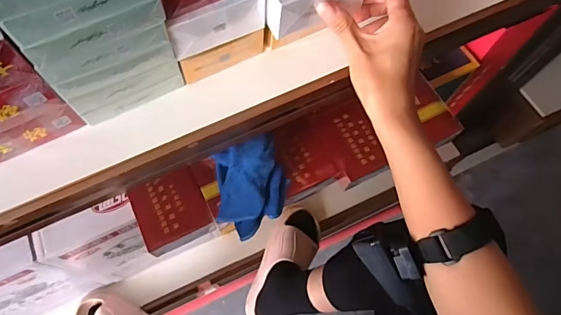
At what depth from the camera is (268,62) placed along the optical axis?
42.2 centimetres

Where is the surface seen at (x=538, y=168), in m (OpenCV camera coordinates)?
(0.734, 0.030, 1.219)

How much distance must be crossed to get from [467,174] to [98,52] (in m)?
1.115

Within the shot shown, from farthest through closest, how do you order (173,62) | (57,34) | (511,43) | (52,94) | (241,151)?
(511,43) → (241,151) → (173,62) → (52,94) → (57,34)

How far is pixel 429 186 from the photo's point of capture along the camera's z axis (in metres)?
0.348

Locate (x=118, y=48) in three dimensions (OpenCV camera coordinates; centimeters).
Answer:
(-12.7, -8.6, 30.3)

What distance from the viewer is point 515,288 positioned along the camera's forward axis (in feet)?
1.097

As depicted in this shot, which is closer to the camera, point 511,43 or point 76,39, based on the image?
point 76,39

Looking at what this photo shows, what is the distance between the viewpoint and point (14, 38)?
24.9 cm

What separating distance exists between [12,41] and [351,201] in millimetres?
734

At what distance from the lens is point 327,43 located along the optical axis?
0.411m

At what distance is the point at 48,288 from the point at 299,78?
555 millimetres

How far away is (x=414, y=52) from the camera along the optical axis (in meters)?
0.352

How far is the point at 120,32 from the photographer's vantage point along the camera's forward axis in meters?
0.290

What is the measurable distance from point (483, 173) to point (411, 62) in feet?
3.122

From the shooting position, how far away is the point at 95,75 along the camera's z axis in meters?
0.319

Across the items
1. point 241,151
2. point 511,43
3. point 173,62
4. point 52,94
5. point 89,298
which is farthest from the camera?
point 89,298

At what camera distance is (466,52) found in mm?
671

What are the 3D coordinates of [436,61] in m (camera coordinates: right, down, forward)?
(0.245, -0.152, 0.651)

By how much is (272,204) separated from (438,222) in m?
0.214

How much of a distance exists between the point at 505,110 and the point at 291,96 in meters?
0.879

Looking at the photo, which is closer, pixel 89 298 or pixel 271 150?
pixel 271 150

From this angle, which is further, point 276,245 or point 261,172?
point 276,245
